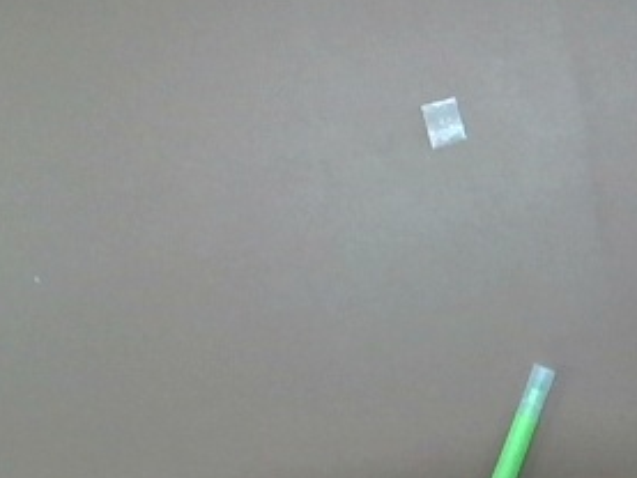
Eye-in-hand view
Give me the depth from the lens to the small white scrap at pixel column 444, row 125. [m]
About 0.594 m.
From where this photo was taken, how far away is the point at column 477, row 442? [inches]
About 23.1 in.
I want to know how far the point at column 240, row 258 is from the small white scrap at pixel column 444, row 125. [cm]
About 16.6 cm.
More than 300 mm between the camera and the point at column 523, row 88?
Yep.
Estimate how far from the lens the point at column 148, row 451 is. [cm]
About 62.7 cm.
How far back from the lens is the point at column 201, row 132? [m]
About 0.624 m.
